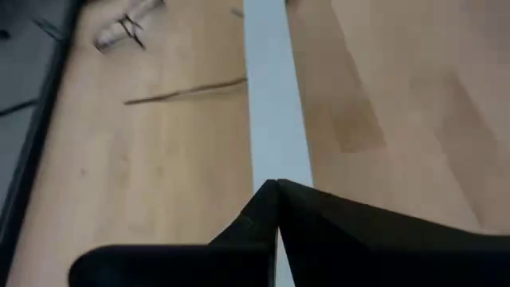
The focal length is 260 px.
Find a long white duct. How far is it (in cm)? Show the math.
Location: (274, 104)
Edge pixels: (249, 95), (298, 91)
Size in pixels = sqrt((298 - 249)^2 + (95 - 91)^2) = 49 px
True size: about 4.8 cm
Depth = focal length * true size / size in pixels = 260 * 4.8 / 49 = 25.5 cm
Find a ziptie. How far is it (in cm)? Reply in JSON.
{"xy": [185, 91], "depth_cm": 36.0}
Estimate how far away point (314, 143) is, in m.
0.273
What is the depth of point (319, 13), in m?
0.344
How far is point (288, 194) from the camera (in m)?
0.085
